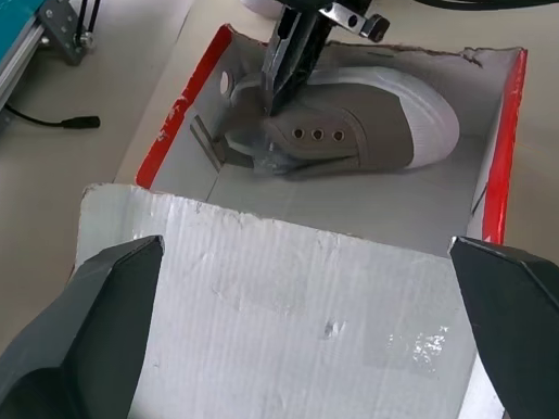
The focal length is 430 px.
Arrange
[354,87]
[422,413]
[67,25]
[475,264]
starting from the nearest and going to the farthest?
1. [475,264]
2. [422,413]
3. [354,87]
4. [67,25]

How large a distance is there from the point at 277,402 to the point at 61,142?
313 mm

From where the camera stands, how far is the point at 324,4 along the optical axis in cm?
22.7

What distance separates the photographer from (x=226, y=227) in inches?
8.94

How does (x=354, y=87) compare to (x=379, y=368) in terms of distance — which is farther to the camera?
(x=354, y=87)

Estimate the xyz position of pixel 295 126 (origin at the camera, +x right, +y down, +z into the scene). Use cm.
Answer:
(1.1, -5.6, 29.2)

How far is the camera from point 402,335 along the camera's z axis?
0.21 meters

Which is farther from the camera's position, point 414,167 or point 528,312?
point 414,167

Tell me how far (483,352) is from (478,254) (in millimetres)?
20

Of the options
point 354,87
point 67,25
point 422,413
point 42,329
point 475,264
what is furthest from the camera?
point 67,25

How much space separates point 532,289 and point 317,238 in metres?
0.14

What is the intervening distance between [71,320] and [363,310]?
0.17 meters

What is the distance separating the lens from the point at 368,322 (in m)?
0.21

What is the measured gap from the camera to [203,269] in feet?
0.75

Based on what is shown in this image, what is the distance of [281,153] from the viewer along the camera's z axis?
302mm

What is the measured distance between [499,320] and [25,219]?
0.38m

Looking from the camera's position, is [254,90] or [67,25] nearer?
[254,90]

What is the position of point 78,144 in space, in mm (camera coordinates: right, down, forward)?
(-185, -59, 391)

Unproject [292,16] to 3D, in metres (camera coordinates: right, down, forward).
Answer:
(0.008, -0.115, 0.260)

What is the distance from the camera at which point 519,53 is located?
0.26 meters

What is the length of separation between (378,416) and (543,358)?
0.547 feet

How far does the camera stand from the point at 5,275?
337 mm

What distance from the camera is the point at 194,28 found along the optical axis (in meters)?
0.44
